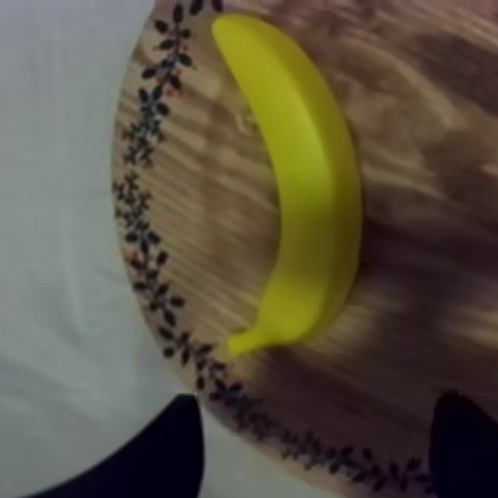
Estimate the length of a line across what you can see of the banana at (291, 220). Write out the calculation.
Real size ≈ 13.7 cm
Edge pixels: (282, 33), (298, 339)
Size in the image = √((298 - 282)² + (339 - 33)²) = 306 px
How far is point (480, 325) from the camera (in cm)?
23.9
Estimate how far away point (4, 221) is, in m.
0.323
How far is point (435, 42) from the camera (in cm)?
20.9
